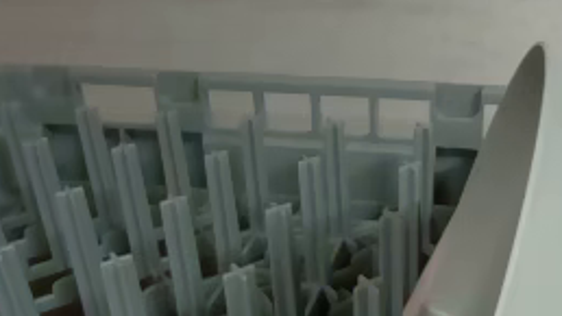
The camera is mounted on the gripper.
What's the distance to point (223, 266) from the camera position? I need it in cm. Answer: I'd estimate 42.1 centimeters.
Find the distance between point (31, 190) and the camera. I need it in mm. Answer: About 510 millimeters from the camera.
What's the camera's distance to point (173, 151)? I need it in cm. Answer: 47.8 centimeters.
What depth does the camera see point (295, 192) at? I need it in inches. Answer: The camera is 19.4 inches from point (295, 192).
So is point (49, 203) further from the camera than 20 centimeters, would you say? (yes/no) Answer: yes
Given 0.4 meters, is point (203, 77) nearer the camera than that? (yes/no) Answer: no
